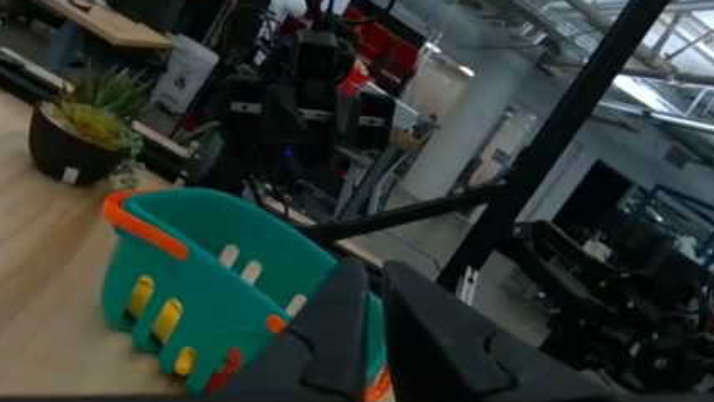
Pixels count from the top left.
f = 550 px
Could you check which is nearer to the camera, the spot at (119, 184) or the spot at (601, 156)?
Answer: the spot at (119, 184)
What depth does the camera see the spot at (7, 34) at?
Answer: 3.15m
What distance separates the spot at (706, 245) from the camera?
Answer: 4.48m
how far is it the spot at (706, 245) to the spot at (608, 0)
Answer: 2.09m
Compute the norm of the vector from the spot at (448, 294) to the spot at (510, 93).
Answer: 4.89m
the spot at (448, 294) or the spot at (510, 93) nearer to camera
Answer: the spot at (448, 294)
